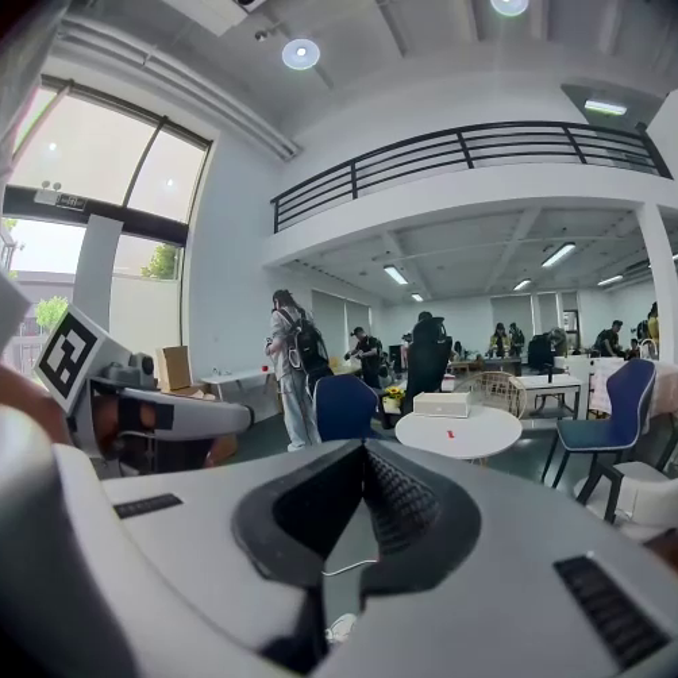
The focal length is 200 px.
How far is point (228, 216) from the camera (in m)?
2.351
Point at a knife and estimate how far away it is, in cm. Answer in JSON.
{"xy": [450, 434], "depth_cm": 68.3}
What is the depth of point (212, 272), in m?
2.229
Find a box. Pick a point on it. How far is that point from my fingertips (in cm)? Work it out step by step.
Where the fingertips would meet: pixel (355, 438), depth ≈ 10.7 cm
Box: pixel (440, 403), depth ≈ 84.2 cm
Ahead = object depth − fingertip depth = 84.2 − 10.7 = 73.5 cm
Right of the fingertips ≈ 32.7 cm
Down from the fingertips ≈ 21.1 cm
Distance = √(ahead² + right² + down²) = √(73.5² + 32.7² + 21.1²) = 83.2 cm
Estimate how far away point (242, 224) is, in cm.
257.3
